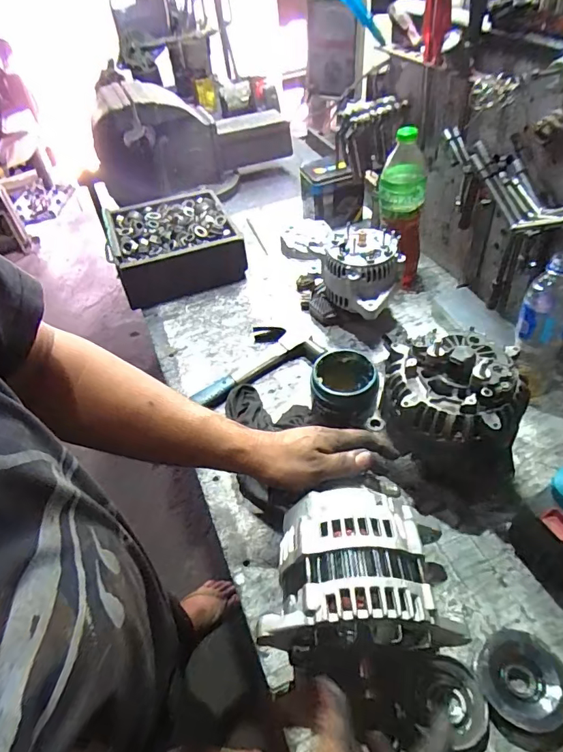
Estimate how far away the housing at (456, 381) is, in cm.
52.4
